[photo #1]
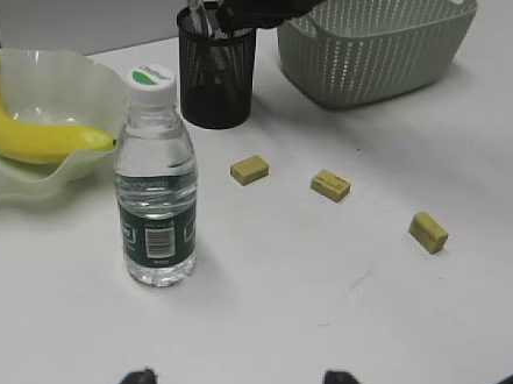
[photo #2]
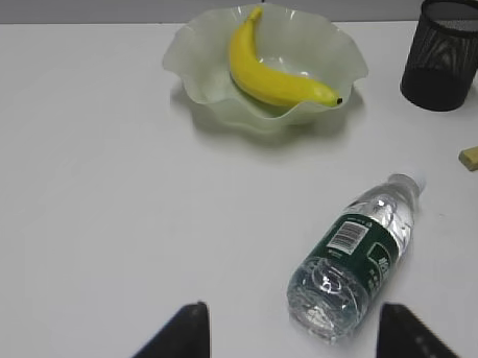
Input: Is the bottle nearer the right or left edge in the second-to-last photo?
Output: left
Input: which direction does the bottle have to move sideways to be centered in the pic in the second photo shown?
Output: left
